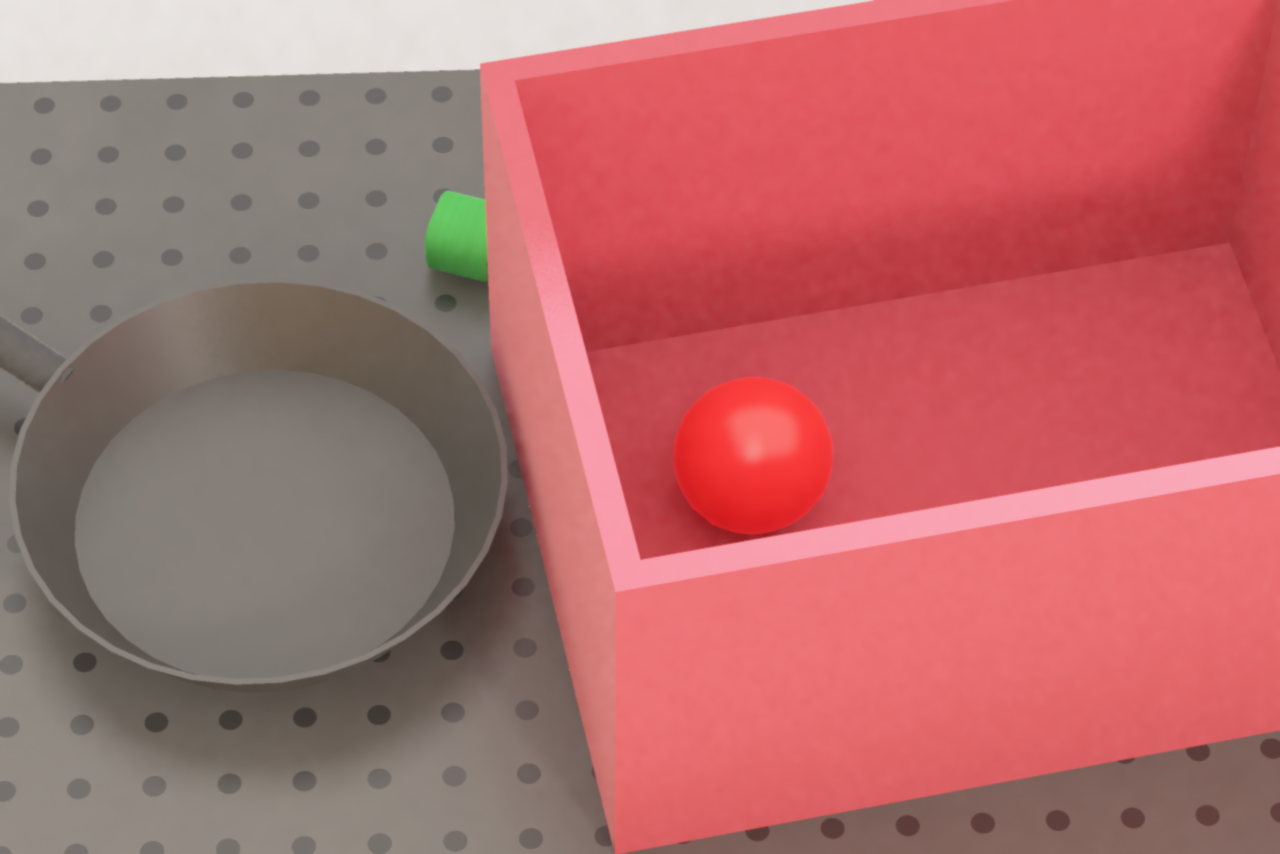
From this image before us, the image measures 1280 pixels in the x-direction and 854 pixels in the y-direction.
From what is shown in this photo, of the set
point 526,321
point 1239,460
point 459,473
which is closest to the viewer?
point 1239,460

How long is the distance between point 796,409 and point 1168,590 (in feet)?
0.749

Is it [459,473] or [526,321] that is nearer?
[526,321]

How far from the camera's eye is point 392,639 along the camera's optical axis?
74.10 inches

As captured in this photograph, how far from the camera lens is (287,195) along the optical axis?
6.819ft

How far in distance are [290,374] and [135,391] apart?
79 millimetres

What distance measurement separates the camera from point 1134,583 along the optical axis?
1.754 metres

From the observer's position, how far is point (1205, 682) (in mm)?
1838

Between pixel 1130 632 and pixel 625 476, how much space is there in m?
0.300

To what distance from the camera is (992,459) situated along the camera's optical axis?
1.978 m

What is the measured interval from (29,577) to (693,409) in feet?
1.094

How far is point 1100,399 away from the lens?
2.000 m

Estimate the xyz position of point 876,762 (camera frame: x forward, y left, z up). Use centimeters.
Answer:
(183.2, -10.9, -15.4)

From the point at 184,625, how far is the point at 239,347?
16.0 cm

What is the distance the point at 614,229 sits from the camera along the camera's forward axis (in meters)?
1.941

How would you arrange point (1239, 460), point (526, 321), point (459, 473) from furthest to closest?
1. point (459, 473)
2. point (526, 321)
3. point (1239, 460)

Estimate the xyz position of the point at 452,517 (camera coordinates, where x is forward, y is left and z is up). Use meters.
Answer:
(1.954, 0.092, -0.044)

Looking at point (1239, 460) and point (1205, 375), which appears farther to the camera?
point (1205, 375)

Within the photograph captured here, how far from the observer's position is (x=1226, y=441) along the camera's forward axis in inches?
78.16

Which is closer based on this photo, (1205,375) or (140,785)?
(140,785)

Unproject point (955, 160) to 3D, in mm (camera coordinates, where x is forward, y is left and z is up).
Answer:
(1955, -155, 131)

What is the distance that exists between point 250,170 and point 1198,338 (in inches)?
19.70

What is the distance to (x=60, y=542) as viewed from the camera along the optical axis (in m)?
1.930
